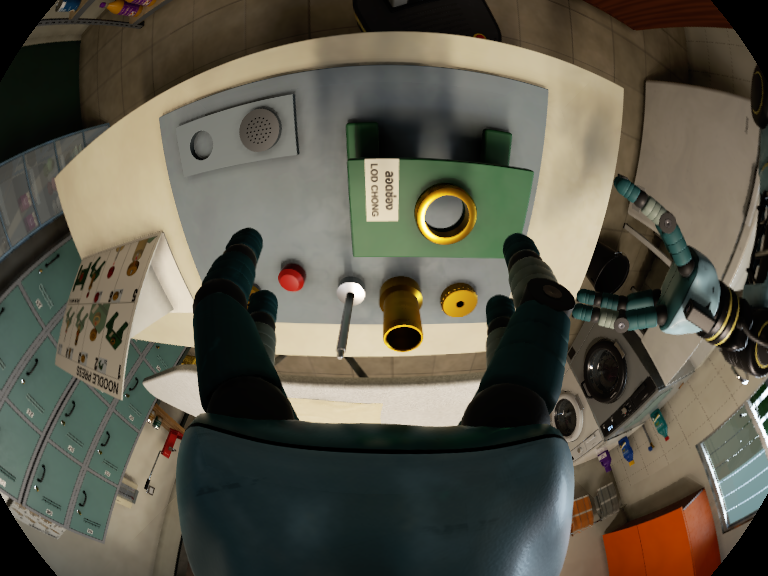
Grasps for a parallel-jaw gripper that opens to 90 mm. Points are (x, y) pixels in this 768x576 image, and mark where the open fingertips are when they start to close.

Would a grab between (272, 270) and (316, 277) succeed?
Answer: Yes

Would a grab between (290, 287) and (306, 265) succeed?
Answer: Yes

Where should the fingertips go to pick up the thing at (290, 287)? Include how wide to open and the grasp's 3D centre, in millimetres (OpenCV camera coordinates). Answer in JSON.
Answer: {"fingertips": [[277, 264], [311, 283]], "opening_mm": 61, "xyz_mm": [-139, -22, 390]}

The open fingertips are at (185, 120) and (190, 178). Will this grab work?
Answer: No

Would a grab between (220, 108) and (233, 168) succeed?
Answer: Yes

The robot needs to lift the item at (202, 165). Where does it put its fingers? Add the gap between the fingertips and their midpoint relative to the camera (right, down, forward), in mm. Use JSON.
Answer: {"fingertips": [[228, 105], [236, 168]], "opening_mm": 90, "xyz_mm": [-202, -200, 267]}

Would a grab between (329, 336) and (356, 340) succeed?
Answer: Yes

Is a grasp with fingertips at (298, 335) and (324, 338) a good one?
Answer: No

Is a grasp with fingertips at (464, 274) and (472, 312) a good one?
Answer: Yes

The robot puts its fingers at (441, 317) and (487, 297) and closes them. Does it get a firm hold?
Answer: No

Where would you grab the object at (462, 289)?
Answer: [[448, 317], [473, 278]]

